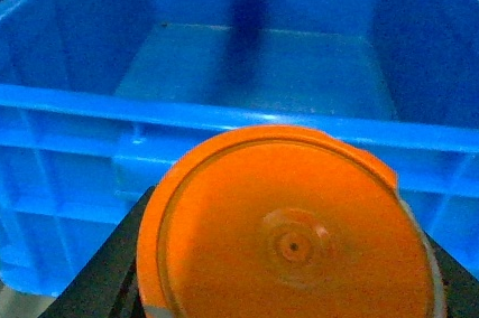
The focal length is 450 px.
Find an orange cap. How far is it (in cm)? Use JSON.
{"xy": [282, 245], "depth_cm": 6.4}
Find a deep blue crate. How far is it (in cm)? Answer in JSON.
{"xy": [196, 22], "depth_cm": 63.1}
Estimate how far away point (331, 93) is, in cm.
50.6
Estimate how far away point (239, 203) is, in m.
0.07
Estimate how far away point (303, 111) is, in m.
0.48
